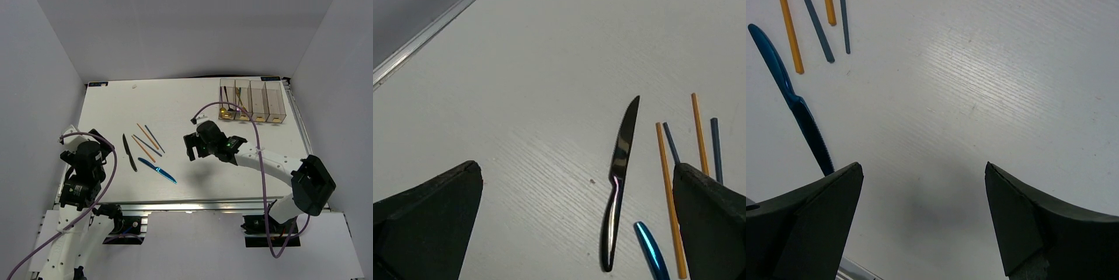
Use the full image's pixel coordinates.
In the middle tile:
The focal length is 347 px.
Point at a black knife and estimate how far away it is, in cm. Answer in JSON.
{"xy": [616, 184], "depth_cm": 40.5}
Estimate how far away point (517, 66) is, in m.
0.42
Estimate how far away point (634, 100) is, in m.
0.45
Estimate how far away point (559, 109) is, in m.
0.42
